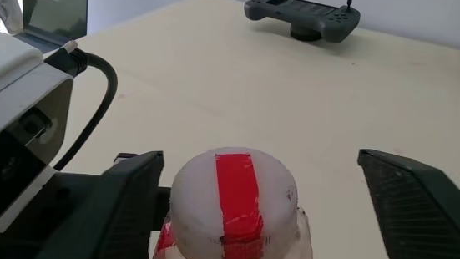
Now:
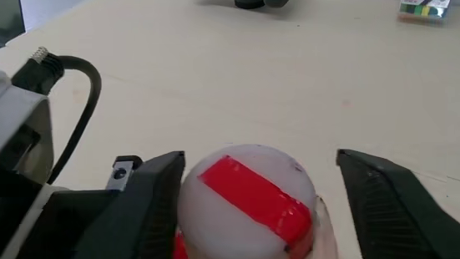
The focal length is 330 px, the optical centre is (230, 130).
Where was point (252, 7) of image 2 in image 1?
[308, 39]
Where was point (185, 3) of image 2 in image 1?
[241, 28]
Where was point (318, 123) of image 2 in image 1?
hidden
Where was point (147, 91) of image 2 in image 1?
[191, 107]
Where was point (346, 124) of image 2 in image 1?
hidden
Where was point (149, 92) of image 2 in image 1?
[193, 108]
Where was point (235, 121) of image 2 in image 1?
[277, 151]
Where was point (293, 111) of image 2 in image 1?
[339, 150]
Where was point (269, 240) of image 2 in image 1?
moved
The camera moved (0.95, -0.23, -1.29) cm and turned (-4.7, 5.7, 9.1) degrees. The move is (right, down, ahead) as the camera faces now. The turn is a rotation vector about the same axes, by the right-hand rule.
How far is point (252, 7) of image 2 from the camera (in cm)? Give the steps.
Same point in image 1: (308, 39)
Lens distortion: small
Without the rotation = (308, 39) rotated by (4.7, -5.7, -9.1) degrees = (258, 2)
Parallax in x = 258 - 252 = 6 px, too small to triangulate
Depth ~ 60.2 cm
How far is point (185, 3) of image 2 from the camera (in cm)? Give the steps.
Same point in image 1: (241, 28)
Lens distortion: small
Without the rotation = (241, 28) rotated by (4.7, -5.7, -9.1) degrees = (189, -1)
Parallax in x = 189 - 185 = 4 px, too small to triangulate
Depth ~ 65.4 cm
